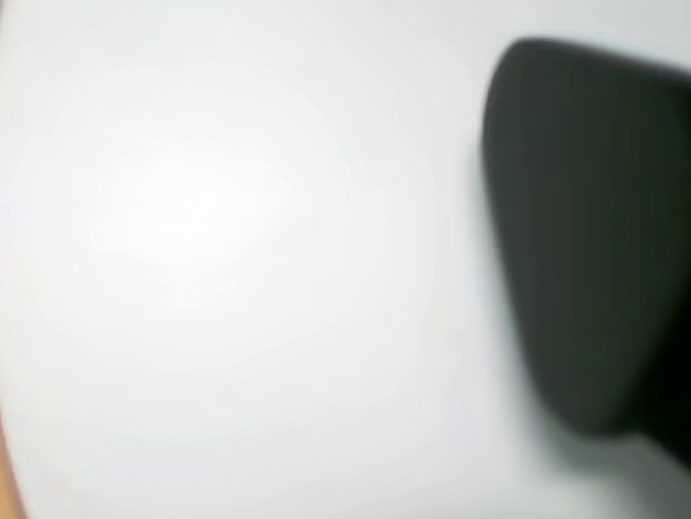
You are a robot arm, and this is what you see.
**Question:** Report the depth value at the spot at pixel (4, 99). I need it in metres.
**Answer:** 0.163

**Question:** please estimate depth for the spot at pixel (331, 309)
I need it in metres.
**Answer:** 0.164

**Question:** How far is the spot at pixel (491, 359) from me, looking through this camera? I need it in metres.
**Answer:** 0.165

**Question:** Where along the depth axis is the spot at pixel (114, 378), counting from the camera? I need it in metres.
**Answer:** 0.159

